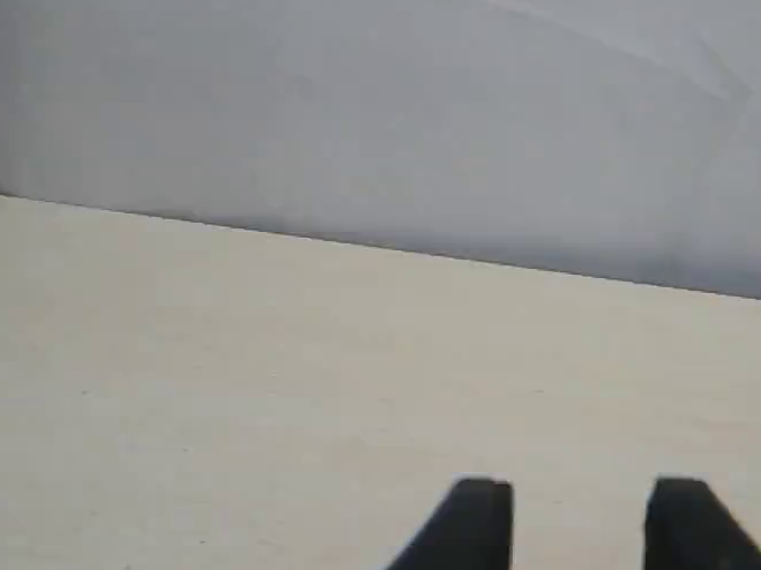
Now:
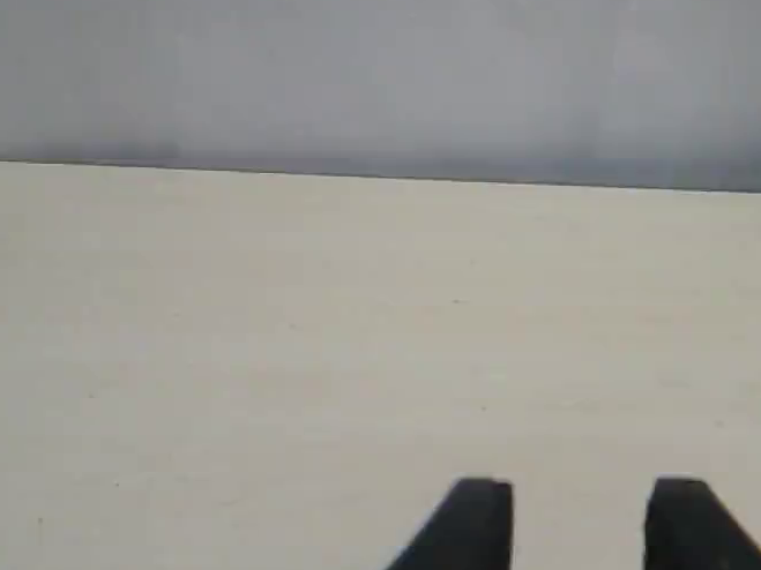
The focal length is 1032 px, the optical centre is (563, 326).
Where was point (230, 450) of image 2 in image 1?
[312, 520]
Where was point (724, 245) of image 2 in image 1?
out of view
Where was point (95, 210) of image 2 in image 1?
[202, 268]
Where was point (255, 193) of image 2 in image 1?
[354, 266]
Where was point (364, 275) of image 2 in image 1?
[452, 357]
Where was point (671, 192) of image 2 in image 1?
[757, 302]
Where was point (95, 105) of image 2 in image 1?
[213, 168]
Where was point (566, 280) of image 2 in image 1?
[649, 382]
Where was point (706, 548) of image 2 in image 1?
on the gripper
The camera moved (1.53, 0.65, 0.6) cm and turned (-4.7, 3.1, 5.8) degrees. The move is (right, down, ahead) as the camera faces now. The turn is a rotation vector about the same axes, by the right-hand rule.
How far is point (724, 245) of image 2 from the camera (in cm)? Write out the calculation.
In image 1: out of view, so can't triangulate
Depth: about 62.8 cm
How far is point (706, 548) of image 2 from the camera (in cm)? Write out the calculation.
In image 1: it moves with the camera, so can't triangulate
Depth: about 9.7 cm
